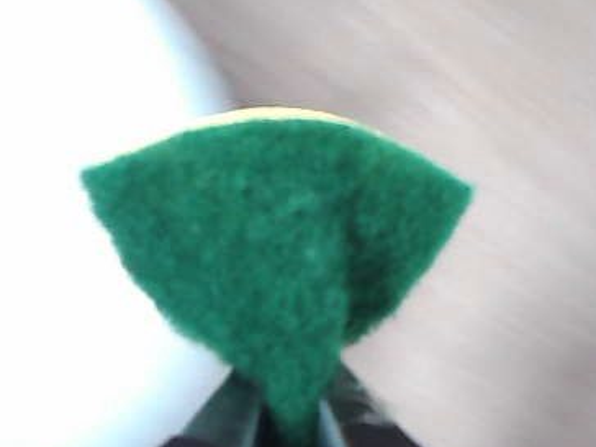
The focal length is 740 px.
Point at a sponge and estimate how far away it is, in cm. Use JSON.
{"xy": [277, 230], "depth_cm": 12.1}
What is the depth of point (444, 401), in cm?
31.4
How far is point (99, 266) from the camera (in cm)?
30.0
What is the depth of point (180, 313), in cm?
12.4
